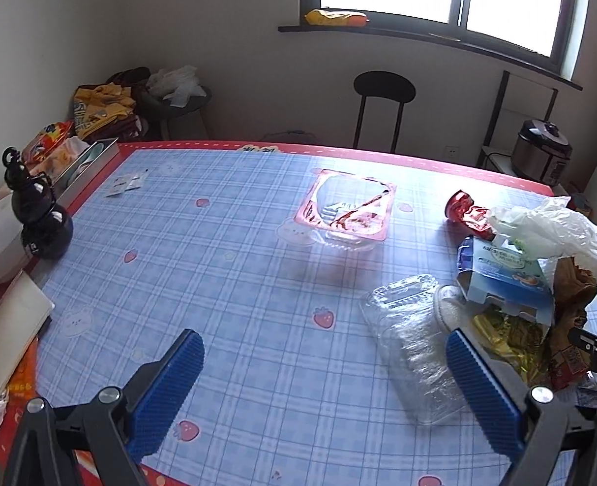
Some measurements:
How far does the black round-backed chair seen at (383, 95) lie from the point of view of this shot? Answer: The black round-backed chair seen at (383, 95) sits about 1.070 metres away.
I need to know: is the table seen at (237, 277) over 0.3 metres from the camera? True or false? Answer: true
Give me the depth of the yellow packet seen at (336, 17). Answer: The camera is 0.980 metres from the yellow packet seen at (336, 17).
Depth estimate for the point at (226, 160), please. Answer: Roughly 0.627 metres from the viewpoint.
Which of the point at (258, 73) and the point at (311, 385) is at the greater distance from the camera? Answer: the point at (258, 73)
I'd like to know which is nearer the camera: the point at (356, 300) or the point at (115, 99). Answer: The point at (356, 300) is in front.
